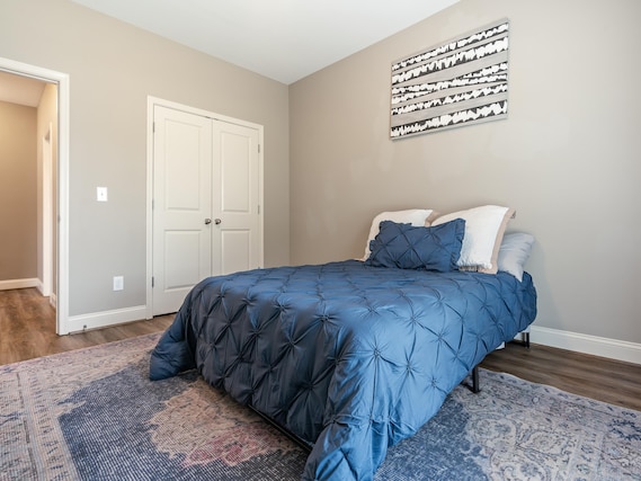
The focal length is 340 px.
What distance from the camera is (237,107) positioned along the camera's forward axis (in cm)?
388

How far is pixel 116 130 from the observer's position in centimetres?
299

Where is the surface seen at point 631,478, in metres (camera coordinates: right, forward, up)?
(1.03, 1.13, -0.79)

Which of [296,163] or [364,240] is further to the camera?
[296,163]

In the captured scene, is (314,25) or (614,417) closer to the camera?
(614,417)

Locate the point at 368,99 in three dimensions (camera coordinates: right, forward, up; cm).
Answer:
(50, 348, 145)

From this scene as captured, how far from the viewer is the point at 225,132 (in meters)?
3.78

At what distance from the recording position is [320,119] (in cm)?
399

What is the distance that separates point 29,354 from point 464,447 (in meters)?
2.70

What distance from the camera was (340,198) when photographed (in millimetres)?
3803

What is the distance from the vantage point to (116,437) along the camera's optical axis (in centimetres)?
133

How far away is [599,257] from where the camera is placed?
223 centimetres

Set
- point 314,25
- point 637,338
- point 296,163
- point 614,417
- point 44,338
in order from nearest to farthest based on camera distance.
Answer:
point 614,417 → point 637,338 → point 44,338 → point 314,25 → point 296,163

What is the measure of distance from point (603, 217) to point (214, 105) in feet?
11.7

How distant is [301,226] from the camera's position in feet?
14.0

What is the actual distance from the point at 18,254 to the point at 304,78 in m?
4.70

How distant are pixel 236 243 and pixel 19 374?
7.42ft

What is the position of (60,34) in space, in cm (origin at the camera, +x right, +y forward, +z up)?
(-209, 267, 165)

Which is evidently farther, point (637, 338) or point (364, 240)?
point (364, 240)

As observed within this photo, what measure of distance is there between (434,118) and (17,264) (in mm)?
5777

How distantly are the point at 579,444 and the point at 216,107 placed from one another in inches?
154

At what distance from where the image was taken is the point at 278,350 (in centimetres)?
132

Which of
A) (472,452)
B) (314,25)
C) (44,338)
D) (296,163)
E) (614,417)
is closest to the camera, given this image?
(472,452)
